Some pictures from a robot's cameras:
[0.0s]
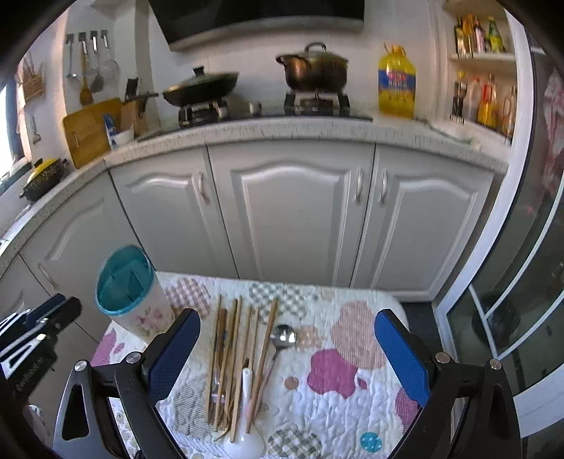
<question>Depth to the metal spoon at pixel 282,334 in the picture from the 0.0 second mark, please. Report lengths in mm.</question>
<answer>330 mm</answer>
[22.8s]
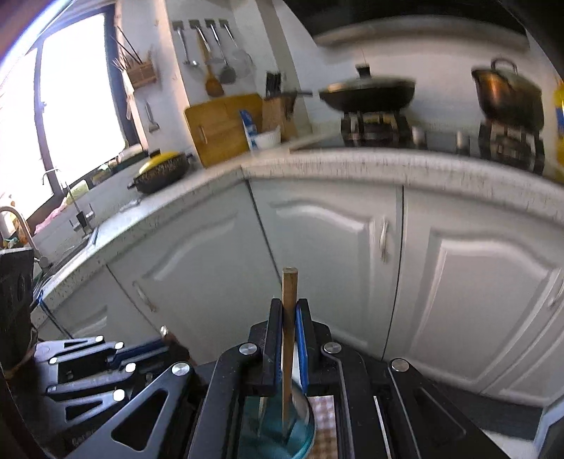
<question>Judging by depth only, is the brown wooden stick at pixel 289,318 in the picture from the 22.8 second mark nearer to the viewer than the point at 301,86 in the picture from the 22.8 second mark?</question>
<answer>Yes</answer>
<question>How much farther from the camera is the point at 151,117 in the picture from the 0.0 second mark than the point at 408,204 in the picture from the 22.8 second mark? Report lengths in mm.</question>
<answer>516 mm</answer>
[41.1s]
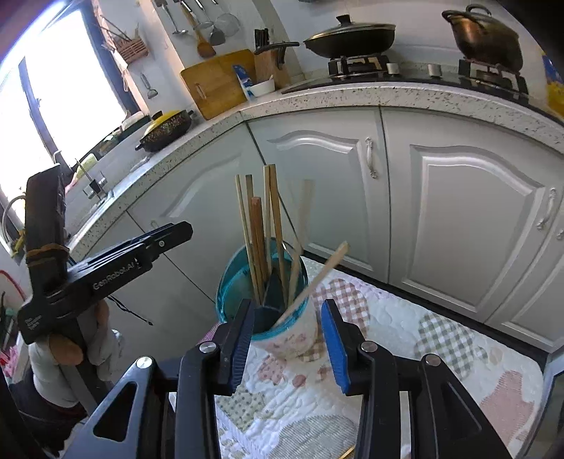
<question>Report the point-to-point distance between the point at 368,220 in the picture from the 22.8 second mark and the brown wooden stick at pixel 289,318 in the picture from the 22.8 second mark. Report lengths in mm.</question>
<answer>380 mm</answer>
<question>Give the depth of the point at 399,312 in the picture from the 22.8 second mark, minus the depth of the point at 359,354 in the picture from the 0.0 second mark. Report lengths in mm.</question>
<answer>219 mm</answer>
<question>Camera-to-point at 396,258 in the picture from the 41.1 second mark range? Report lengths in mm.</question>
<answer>659 mm</answer>
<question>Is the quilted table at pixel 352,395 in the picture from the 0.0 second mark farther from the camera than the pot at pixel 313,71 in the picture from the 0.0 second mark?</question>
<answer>No</answer>
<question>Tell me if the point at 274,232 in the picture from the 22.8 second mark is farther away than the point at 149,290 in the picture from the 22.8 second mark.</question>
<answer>Yes</answer>
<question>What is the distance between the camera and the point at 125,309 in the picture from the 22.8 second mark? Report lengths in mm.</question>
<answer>441 mm</answer>
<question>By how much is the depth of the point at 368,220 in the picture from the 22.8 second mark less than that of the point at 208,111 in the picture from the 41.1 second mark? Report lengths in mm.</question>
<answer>323 mm</answer>
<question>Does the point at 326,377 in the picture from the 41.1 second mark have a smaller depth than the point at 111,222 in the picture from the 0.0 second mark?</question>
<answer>Yes</answer>
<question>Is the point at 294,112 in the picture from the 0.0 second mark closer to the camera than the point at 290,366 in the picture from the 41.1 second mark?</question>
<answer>No</answer>
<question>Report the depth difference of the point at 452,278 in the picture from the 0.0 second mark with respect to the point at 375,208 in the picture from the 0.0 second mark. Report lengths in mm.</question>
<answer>148 mm</answer>
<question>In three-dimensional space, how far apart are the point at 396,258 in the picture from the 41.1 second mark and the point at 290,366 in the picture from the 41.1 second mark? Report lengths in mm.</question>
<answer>537 mm</answer>
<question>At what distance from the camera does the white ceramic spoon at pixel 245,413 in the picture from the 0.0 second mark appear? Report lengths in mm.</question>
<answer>236 mm</answer>
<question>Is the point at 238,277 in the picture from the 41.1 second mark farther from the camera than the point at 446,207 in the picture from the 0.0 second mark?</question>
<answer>No</answer>
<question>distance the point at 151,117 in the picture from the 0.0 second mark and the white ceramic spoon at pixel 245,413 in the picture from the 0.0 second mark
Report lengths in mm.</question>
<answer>1338 mm</answer>
